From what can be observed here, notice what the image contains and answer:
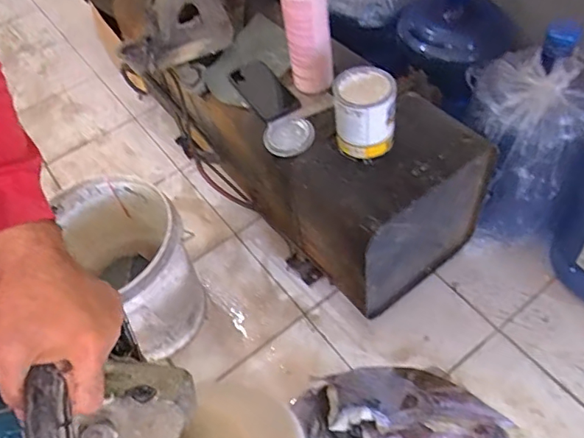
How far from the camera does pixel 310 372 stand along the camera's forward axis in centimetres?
105.3

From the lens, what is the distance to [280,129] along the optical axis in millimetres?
939

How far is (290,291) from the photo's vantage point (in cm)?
117.2

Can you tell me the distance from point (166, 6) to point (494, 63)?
693 mm

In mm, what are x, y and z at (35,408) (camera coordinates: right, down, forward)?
(-173, 129, 344)

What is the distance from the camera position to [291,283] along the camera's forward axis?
1.181 metres

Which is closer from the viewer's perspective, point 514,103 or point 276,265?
point 514,103

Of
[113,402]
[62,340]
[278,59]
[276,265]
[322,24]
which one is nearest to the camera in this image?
[62,340]

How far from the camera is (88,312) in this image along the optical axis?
0.373 metres

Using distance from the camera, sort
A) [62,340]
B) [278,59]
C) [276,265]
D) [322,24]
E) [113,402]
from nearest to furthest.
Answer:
[62,340] → [113,402] → [322,24] → [278,59] → [276,265]

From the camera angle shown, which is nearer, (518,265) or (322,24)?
(322,24)

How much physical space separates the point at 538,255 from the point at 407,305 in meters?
0.313

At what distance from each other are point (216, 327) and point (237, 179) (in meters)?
0.348

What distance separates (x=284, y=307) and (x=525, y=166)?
59.4cm

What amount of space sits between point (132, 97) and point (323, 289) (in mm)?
952

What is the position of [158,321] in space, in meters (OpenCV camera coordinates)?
(-0.257, 0.199, 0.976)

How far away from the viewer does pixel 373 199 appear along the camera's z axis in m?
0.824

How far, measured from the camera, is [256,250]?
4.098ft

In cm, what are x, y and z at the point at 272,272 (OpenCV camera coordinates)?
(-4.5, 12.9, 120.8)

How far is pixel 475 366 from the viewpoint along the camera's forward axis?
101.0cm

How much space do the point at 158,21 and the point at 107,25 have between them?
2.275ft

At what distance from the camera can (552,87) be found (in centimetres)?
90.7

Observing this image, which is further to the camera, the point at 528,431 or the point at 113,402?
the point at 528,431
